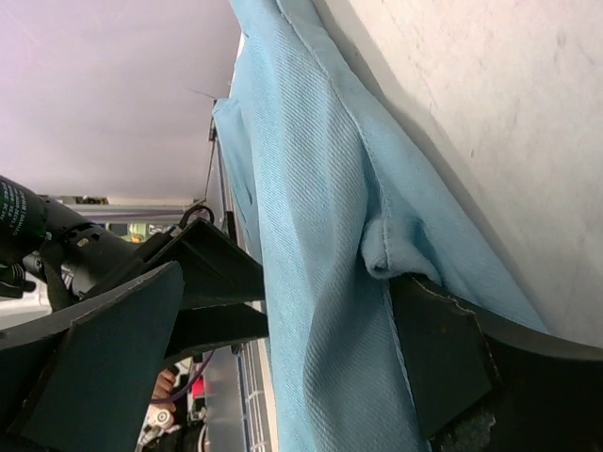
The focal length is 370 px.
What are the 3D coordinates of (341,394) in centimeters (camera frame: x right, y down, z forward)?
(1.4, 5.7, 12.8)

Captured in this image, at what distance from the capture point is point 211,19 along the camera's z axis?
526mm

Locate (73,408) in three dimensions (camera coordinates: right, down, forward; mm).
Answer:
(-50, 39, 80)

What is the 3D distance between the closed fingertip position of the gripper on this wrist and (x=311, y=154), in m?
0.053

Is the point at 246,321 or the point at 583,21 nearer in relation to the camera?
the point at 583,21

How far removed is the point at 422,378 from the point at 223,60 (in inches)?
23.32

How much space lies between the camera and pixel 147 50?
0.543 m

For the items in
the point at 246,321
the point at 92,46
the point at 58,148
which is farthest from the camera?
the point at 58,148

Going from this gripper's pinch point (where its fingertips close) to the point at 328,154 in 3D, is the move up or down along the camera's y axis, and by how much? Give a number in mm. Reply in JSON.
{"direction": "up", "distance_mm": 48}

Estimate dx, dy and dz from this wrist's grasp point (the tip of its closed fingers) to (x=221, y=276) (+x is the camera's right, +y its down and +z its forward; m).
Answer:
(-0.047, 0.013, 0.098)

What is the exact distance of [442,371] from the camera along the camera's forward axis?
0.099 meters

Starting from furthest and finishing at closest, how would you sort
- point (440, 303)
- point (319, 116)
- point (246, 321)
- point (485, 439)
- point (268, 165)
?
point (246, 321) > point (268, 165) > point (319, 116) > point (440, 303) > point (485, 439)

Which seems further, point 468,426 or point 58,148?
point 58,148

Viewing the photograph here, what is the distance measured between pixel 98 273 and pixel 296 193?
162 millimetres

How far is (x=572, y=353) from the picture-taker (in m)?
0.061

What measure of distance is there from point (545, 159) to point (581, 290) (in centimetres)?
3.4

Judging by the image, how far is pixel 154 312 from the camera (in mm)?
122

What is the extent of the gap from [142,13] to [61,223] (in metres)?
0.376

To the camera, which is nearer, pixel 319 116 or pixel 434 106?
pixel 434 106

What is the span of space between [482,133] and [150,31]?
1.815 ft

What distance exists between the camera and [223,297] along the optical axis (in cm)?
24.1

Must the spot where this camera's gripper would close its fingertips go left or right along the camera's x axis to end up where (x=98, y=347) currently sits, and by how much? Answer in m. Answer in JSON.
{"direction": "left", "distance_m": 0.043}

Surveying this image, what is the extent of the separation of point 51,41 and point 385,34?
1.771 ft

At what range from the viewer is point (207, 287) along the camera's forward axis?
0.791 feet

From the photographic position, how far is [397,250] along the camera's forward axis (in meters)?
0.125

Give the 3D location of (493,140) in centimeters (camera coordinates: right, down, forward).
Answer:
(5.7, -2.7, 11.0)

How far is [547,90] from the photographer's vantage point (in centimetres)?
9.4
